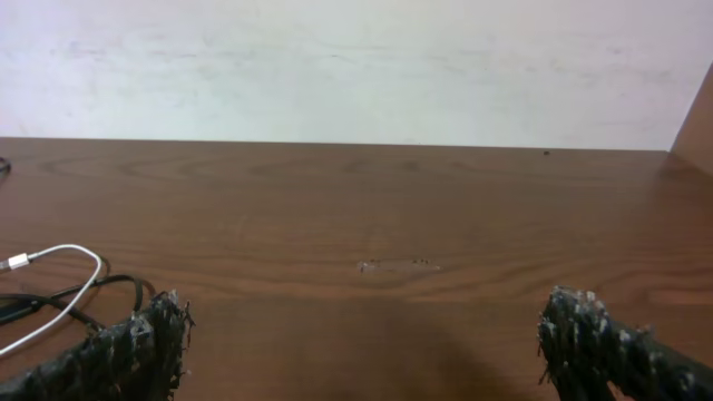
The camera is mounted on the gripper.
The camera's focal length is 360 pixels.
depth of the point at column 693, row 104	55.7 cm
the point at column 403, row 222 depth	41.0 cm
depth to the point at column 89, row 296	30.8 cm
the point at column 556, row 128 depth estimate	58.3 cm
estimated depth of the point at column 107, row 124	59.1 cm
